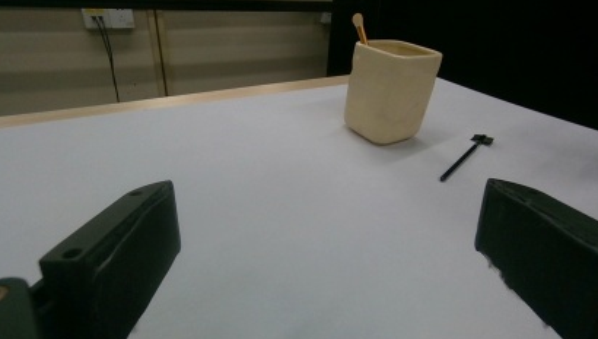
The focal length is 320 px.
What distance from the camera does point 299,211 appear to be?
27.9cm

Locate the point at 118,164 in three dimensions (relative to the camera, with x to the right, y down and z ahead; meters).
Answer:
(-0.180, -0.005, 0.314)

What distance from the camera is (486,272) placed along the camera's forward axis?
0.780 ft

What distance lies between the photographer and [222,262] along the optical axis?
22.3 centimetres

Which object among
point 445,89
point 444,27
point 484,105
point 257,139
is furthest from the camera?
point 444,27

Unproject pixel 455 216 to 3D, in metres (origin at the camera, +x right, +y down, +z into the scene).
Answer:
(0.144, 0.044, 0.291)

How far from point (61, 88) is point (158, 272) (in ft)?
4.87

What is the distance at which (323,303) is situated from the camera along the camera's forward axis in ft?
0.67

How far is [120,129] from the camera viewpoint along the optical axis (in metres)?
0.37

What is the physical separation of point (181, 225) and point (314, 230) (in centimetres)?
10.6

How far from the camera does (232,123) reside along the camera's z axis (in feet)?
1.36

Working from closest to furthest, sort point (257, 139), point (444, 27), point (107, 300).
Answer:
point (107, 300) < point (257, 139) < point (444, 27)

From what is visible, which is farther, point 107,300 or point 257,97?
point 257,97

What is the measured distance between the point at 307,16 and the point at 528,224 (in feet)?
6.04

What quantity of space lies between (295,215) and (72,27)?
52.42 inches

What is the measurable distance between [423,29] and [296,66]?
846 millimetres

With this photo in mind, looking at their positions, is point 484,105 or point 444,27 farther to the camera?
point 444,27

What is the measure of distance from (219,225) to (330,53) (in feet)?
4.61

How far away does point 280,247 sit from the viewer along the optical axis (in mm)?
240

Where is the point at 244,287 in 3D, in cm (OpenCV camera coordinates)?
(-3.6, 7.8, 20.8)

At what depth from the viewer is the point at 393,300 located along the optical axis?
21.0 cm

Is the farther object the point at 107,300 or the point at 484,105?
the point at 484,105

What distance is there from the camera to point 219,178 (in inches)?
12.10
